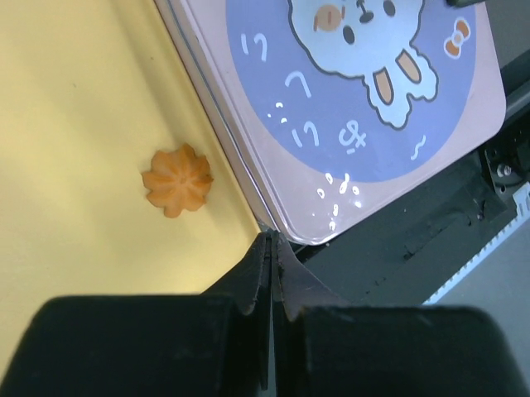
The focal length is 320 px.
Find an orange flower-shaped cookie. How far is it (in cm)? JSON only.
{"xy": [175, 179], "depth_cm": 19.6}
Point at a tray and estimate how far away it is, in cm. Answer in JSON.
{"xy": [75, 108], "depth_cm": 17.7}
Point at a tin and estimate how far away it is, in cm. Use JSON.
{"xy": [364, 99], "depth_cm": 18.0}
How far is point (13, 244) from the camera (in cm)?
17.6
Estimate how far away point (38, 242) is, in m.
0.18
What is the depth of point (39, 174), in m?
0.18
